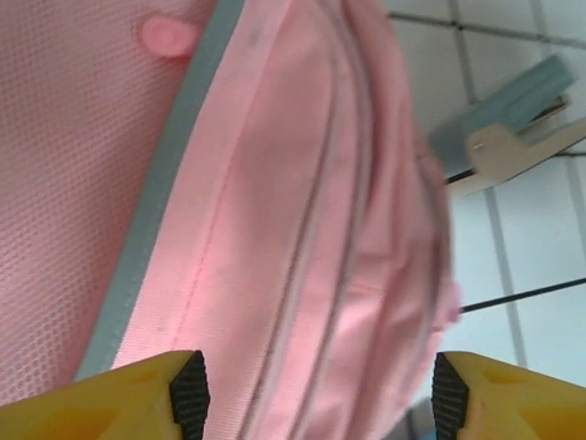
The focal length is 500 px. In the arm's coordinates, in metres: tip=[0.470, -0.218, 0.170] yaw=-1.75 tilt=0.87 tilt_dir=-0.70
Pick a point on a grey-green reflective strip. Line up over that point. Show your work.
Grey-green reflective strip: pixel (140, 240)
Spot straight below the gripper: (198, 356)
Offset right in the picture ≈ -0.022 m
Offset up in the picture ≈ 0.034 m
Picture right, in the arm's axes = (cos(yaw), sin(yaw)) = (cos(-1.75), sin(-1.75)) = (-0.178, -0.984)
Picture up, in the arm's axes = (-sin(yaw), cos(yaw)) = (0.984, -0.178)
Move = offset right × picture right + offset up × picture up = -0.022 × (-0.178, -0.984) + 0.034 × (0.984, -0.178) = (0.037, 0.016) m
Target = tip + move = (0.470, -0.218) + (0.037, 0.016) = (0.507, -0.202) m
Length of the move = √(0.037² + 0.016²) = 0.040 m
Lined up already (within 0.02 m)? 0.040 ≥ 0.02, so no
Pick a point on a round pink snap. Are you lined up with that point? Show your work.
Round pink snap: pixel (167, 37)
Spot straight below the gripper: (198, 356)
Offset right in the picture ≈ -0.020 m
Offset up in the picture ≈ 0.103 m
Picture right, in the arm's axes = (cos(yaw), sin(yaw)) = (cos(-1.75), sin(-1.75)) = (-0.178, -0.984)
Picture up, in the arm's axes = (-sin(yaw), cos(yaw)) = (0.984, -0.178)
Move = offset right × picture right + offset up × picture up = -0.020 × (-0.178, -0.984) + 0.103 × (0.984, -0.178) = (0.105, 0.001) m
Target = tip + move = (0.470, -0.218) + (0.105, 0.001) = (0.575, -0.217) m
Length of the move = √(0.105² + 0.001²) = 0.105 m
Lined up (within 0.02 m)? 0.105 ≥ 0.02, so no
